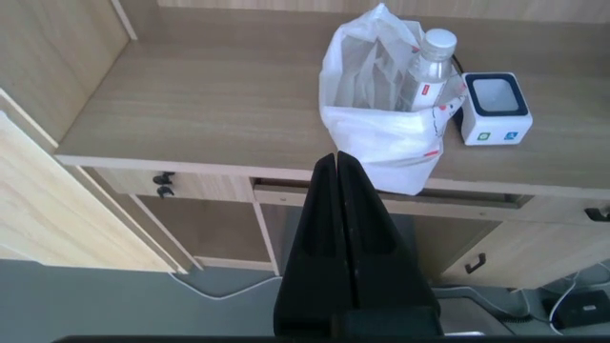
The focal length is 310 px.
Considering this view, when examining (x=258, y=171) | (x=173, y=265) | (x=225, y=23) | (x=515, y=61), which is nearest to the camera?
(x=258, y=171)

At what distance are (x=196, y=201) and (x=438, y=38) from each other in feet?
2.461

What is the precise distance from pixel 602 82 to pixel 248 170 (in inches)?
24.51

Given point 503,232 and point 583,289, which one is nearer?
point 503,232

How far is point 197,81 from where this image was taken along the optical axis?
538 mm

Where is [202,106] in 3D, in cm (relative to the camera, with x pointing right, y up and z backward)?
(-16.3, 11.3, -50.3)

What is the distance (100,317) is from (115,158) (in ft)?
2.405

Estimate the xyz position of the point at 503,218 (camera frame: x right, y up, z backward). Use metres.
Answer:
(0.338, -0.072, -0.521)

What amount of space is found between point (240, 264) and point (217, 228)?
0.131 metres

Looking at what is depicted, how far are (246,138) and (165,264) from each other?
570mm

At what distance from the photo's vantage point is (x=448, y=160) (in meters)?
0.441

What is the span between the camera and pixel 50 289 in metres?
0.971

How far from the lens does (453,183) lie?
0.428m

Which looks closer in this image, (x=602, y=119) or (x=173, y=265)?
(x=602, y=119)

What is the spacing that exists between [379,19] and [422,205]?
29.9 centimetres

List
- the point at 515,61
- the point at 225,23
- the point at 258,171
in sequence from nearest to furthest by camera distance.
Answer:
the point at 258,171 → the point at 515,61 → the point at 225,23

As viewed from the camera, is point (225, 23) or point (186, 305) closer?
point (225, 23)

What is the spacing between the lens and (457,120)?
0.477 meters

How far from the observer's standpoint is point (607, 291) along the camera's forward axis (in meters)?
0.934

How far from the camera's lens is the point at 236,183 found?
0.498m

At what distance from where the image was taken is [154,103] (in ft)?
1.667

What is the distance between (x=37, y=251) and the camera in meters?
0.802

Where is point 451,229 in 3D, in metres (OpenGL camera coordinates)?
(0.359, -0.129, -0.754)
